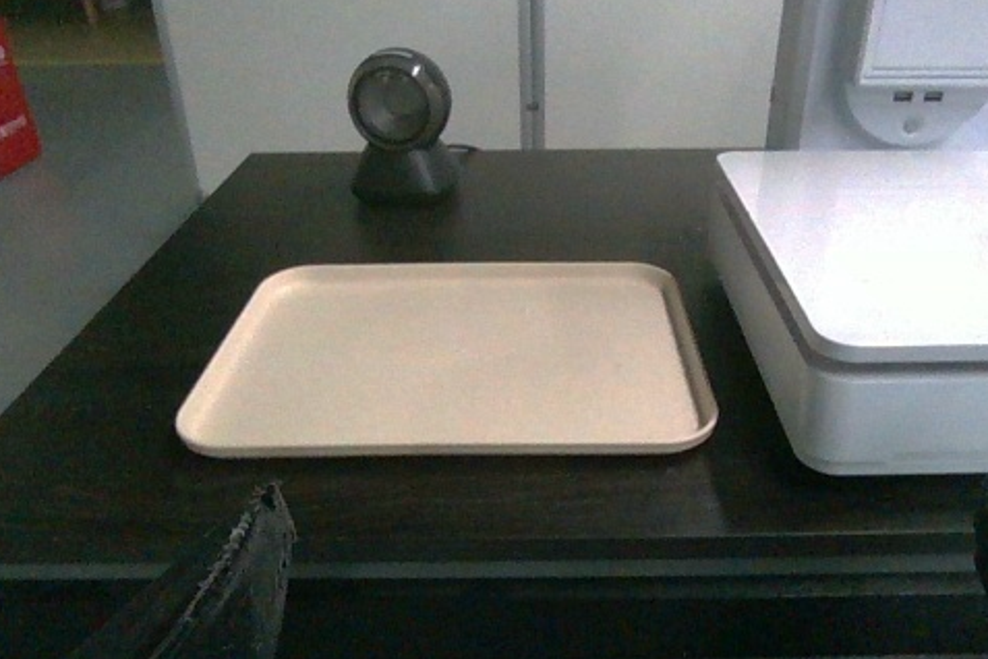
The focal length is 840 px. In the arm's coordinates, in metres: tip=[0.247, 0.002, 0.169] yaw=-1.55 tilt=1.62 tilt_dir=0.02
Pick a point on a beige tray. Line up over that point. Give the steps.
Beige tray: at (380, 359)
Where the gripper would land: below the image
Error right in the image ≈ -0.114 m
Error up in the image ≈ 0.383 m
Image right, in the arm's axes = (cos(yaw), sin(yaw)) = (cos(-1.55), sin(-1.55)) = (0.021, -1.000)
Image up, in the arm's axes = (-sin(yaw), cos(yaw)) = (1.000, 0.021)
Move = error right × image right + error up × image up = -0.114 × (0.021, -1.000) + 0.383 × (1.000, 0.021) = (0.381, 0.122) m
Goal = tip + move = (0.247, 0.002) + (0.381, 0.122) = (0.628, 0.124) m
Length of the move = √(0.381² + 0.122²) = 0.400 m
Already lined up (within 0.02 m)? 0.400 ≥ 0.02, so no
